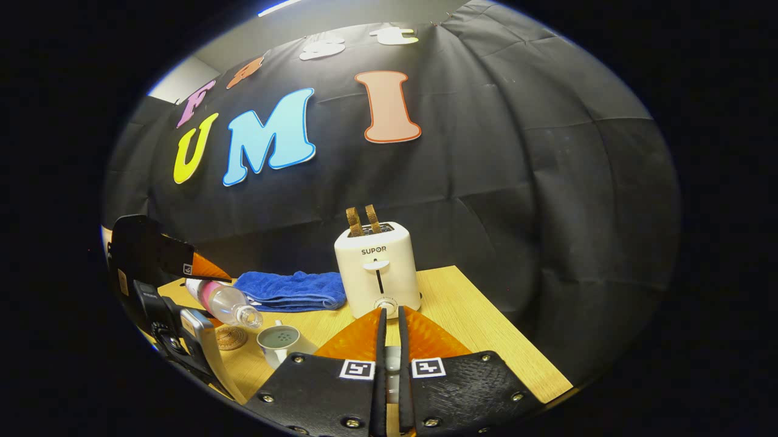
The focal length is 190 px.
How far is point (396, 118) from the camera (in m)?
0.49
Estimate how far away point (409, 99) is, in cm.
48.5
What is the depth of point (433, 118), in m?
0.50
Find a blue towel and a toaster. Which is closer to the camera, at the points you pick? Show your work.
Blue towel: at (295, 293), depth ≈ 37.1 cm
Toaster: at (377, 266), depth ≈ 27.2 cm
Compare the depths: 27.2 < 37.1
Closer to the camera: toaster
